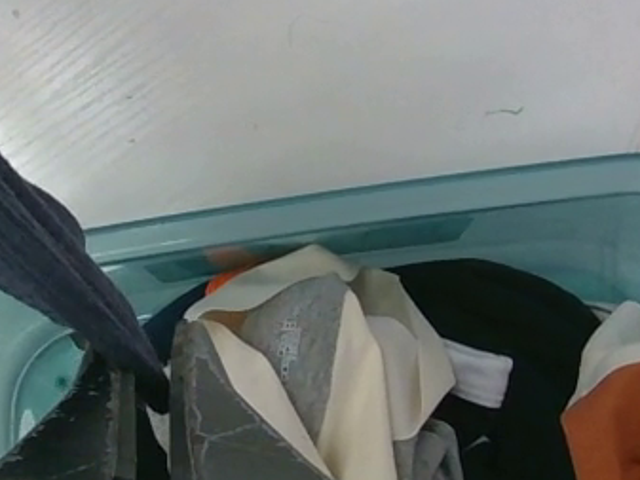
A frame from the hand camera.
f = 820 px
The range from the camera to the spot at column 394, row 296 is 12.5 in.
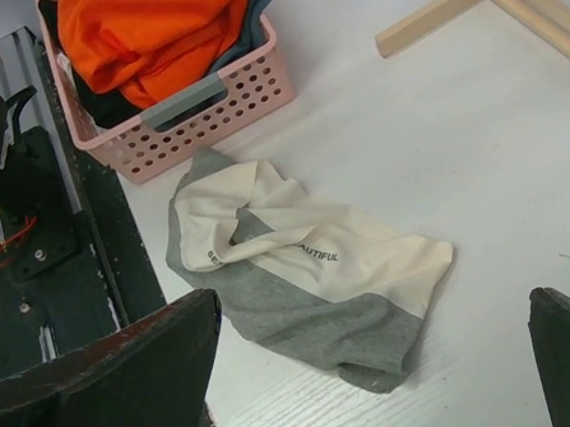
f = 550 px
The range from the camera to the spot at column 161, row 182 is 23.5 in.
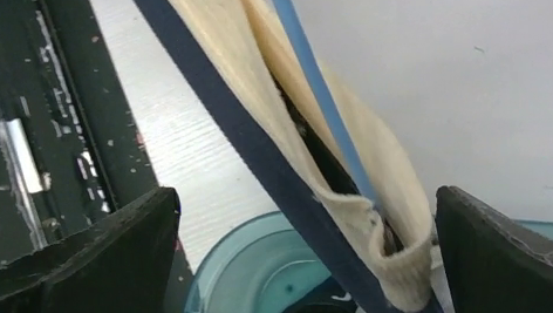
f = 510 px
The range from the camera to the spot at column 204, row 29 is 5.6 in.
